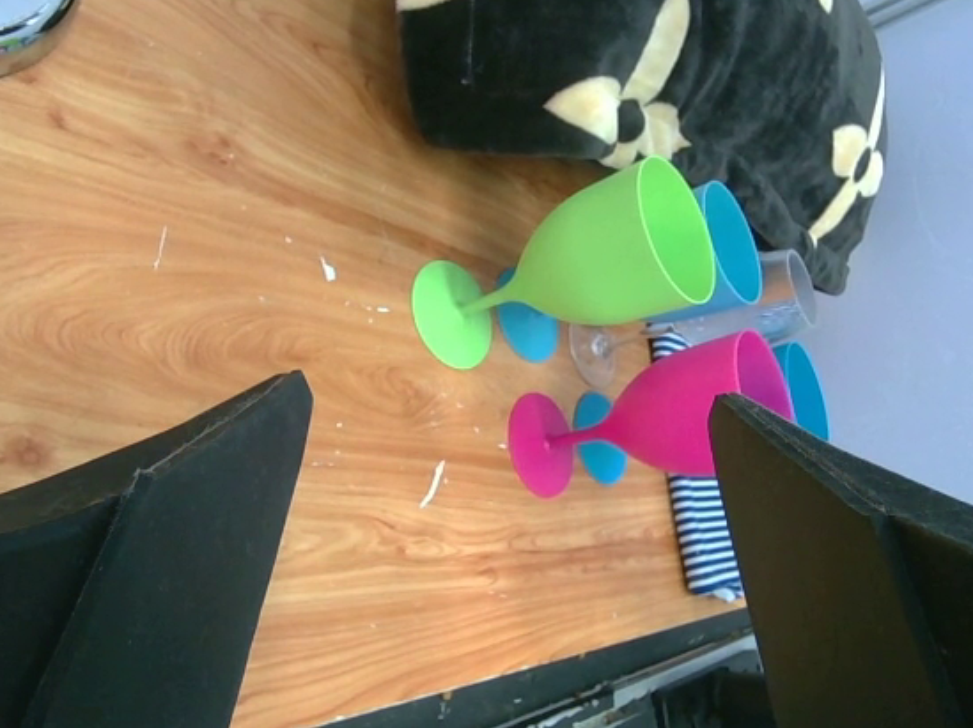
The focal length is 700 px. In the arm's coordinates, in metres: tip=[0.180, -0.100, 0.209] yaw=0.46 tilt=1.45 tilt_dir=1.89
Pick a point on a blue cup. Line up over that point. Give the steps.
Blue cup: at (734, 243)
Going straight down, the gripper lands at: (103, 521)
Offset right in the picture ≈ 0.279 m
Offset up in the picture ≈ 0.216 m
Picture right, in the arm's axes = (cos(yaw), sin(yaw)) = (cos(0.46), sin(0.46)) = (0.896, 0.444)
Picture up, in the arm's axes = (-sin(yaw), cos(yaw)) = (-0.444, 0.896)
Move = offset right × picture right + offset up × picture up = 0.279 × (0.896, 0.444) + 0.216 × (-0.444, 0.896) = (0.154, 0.317) m
Goal = tip + move = (0.180, -0.100) + (0.154, 0.317) = (0.334, 0.217) m
Length of the move = √(0.154² + 0.317²) = 0.352 m
Lined up to begin with (within 0.02 m)? 0.352 ≥ 0.02, so no
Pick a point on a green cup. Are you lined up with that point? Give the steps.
Green cup: at (619, 255)
Going straight down, the gripper lands at: (103, 521)
Offset right in the picture ≈ 0.144 m
Offset up in the picture ≈ 0.138 m
Picture right, in the arm's axes = (cos(yaw), sin(yaw)) = (cos(0.46), sin(0.46)) = (0.896, 0.444)
Picture up, in the arm's axes = (-sin(yaw), cos(yaw)) = (-0.444, 0.896)
Move = offset right × picture right + offset up × picture up = 0.144 × (0.896, 0.444) + 0.138 × (-0.444, 0.896) = (0.068, 0.188) m
Goal = tip + move = (0.180, -0.100) + (0.068, 0.188) = (0.248, 0.088) m
Length of the move = √(0.068² + 0.188²) = 0.200 m
Lined up (within 0.02 m)? 0.200 ≥ 0.02, so no
